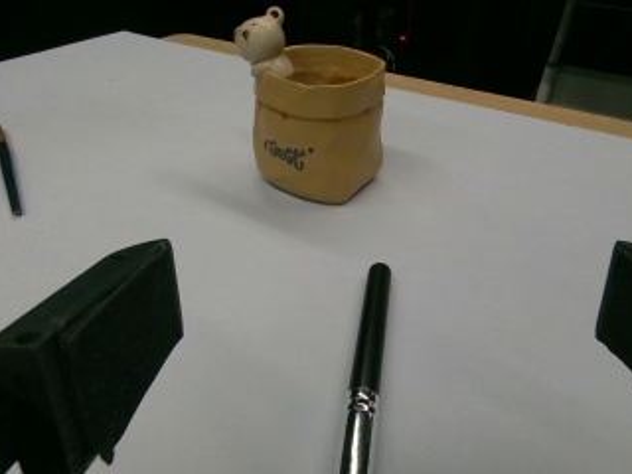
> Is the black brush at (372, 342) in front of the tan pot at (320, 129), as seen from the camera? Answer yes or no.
Yes.
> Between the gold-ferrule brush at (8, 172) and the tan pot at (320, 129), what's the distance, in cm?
22.7 centimeters.
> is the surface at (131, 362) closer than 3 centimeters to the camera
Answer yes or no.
No.
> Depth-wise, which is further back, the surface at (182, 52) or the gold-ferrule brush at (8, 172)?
The surface at (182, 52).
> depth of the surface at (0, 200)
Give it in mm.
293 millimeters.
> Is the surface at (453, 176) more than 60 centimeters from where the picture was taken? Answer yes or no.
No.
